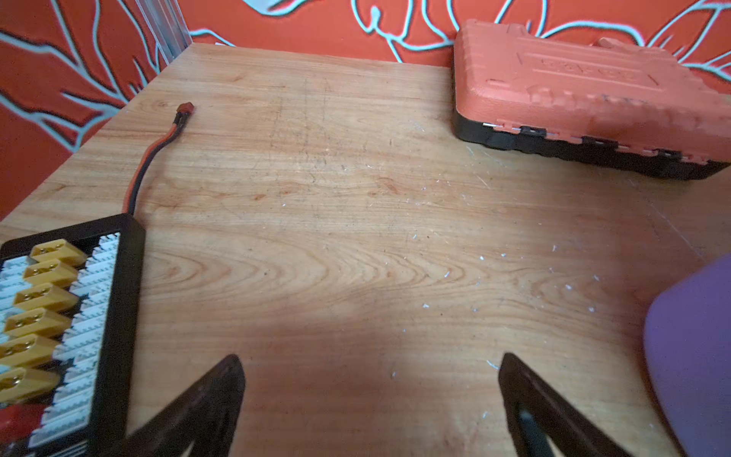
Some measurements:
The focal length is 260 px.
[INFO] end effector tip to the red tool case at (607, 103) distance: 30.3 cm
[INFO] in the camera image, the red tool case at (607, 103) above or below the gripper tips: above
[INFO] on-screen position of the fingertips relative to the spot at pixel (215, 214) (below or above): below
